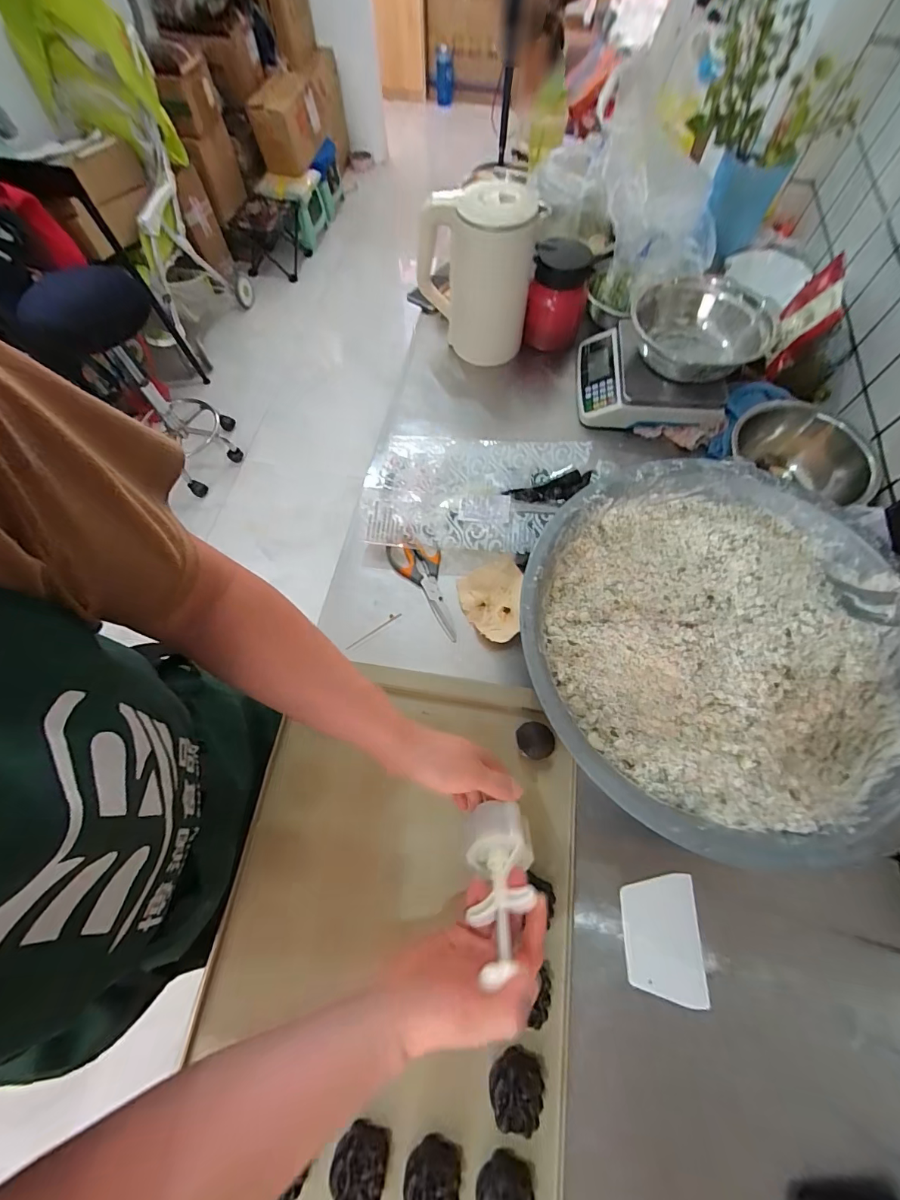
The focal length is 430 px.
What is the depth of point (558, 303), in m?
0.790
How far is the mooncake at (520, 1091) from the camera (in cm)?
43.6
